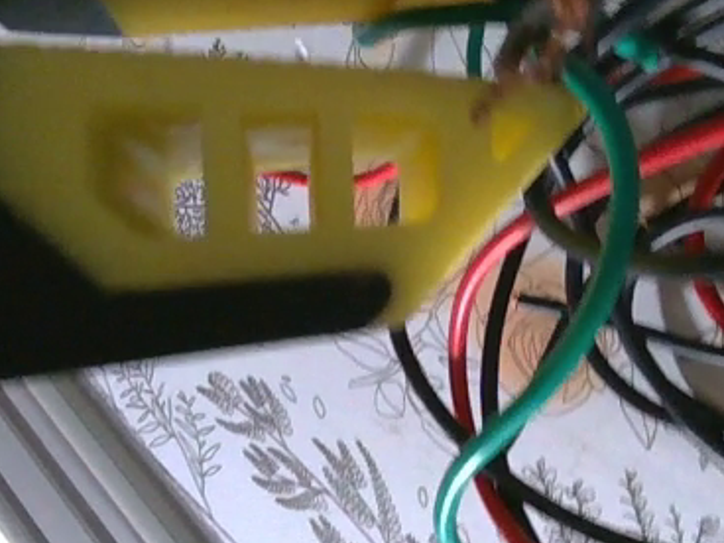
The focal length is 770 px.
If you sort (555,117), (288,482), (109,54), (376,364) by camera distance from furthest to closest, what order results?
(288,482)
(376,364)
(555,117)
(109,54)

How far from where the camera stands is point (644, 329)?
138mm

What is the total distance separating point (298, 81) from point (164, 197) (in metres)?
0.016

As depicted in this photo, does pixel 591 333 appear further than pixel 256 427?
No

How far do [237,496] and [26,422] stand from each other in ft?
0.329

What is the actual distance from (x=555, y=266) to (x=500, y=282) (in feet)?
0.037

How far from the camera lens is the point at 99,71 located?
0.205 feet

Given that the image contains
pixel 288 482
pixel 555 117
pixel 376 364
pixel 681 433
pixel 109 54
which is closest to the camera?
pixel 109 54

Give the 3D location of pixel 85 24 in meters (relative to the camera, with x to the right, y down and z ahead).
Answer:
(-0.036, -0.032, 0.106)

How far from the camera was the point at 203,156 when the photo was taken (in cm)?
6.6

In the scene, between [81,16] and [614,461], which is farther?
[614,461]

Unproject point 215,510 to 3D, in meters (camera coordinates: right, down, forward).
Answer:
(-0.041, 0.067, 0.219)

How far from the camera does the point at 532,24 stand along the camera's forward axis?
8.1 centimetres

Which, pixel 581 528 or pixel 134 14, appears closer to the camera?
pixel 134 14

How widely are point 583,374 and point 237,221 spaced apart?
101 millimetres

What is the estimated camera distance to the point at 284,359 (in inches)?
7.73

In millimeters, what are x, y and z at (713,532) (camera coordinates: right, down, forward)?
(66, 49, 136)

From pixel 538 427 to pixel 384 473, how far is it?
0.141ft

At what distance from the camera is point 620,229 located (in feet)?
0.248

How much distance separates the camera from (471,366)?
0.537 ft

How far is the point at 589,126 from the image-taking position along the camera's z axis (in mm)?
137

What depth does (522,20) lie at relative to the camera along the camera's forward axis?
0.083 m

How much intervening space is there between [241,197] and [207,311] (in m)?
0.010
